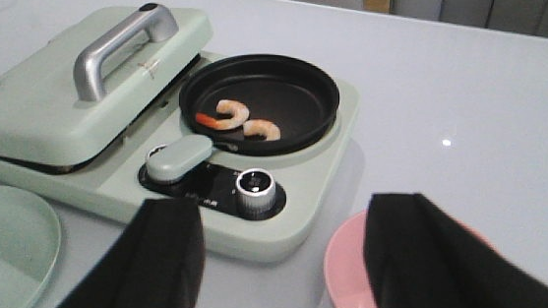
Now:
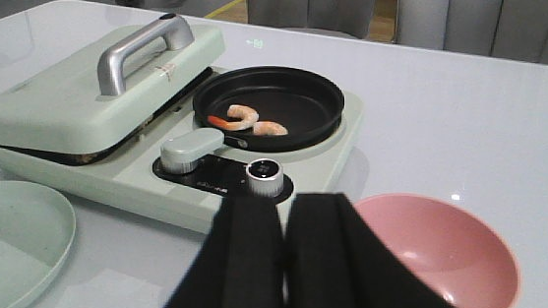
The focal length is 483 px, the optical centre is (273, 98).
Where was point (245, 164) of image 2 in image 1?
[236, 173]
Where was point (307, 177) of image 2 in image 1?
[301, 184]
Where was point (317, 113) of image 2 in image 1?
[311, 109]
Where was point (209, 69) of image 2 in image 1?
[197, 56]
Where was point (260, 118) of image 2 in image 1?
[251, 115]
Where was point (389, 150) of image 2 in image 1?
[384, 140]
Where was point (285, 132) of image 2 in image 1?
[278, 133]
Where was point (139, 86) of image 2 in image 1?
[120, 88]
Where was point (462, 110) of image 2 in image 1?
[460, 92]
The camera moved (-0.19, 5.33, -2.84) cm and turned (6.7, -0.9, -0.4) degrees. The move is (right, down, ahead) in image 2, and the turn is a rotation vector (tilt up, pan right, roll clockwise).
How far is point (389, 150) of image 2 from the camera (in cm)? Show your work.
Match in image 1: (384, 140)
Lens distortion: small
Without the rotation = (384, 140) rotated by (-6.7, 0.9, 0.4) degrees = (394, 199)
Parallax in y = 199 - 150 = 49 px
Pixels from centre = 199 - 98 = 101 px
Depth = (focal length * move down - pixels from centre * move ahead) / parallax = (483 * 5.33 - 101 * (-2.84)) / 49 = (2574.39 - (-286.84)) / 49 = 2861.23 / 49 = 58.4 cm
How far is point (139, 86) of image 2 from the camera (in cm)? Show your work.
Match in image 1: (120, 88)
Lens distortion: small
Without the rotation = (120, 88) rotated by (-6.7, 0.9, 0.4) degrees = (128, 143)
Parallax in y = 143 - 86 = 57 px
Pixels from centre = 143 - 98 = 45 px
Depth = (focal length * move down - pixels from centre * move ahead) / parallax = (483 * 5.33 - 45 * (-2.84)) / 57 = (2574.39 - (-127.8)) / 57 = 2702.19 / 57 = 47.4 cm
